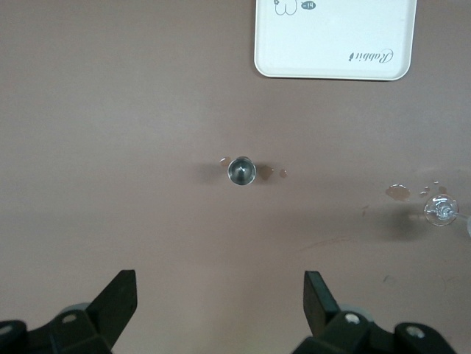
how much to nudge the hand left or right for the shiny metal jigger near <241, 169>
I need it in centimeters.
Answer:
1.6 right
How deep is the shiny metal jigger near <241, 169> relative to the fingertips, in the gripper's pointing direction? I need it in centimeters. Leave out the unit.
Answer:
40.8
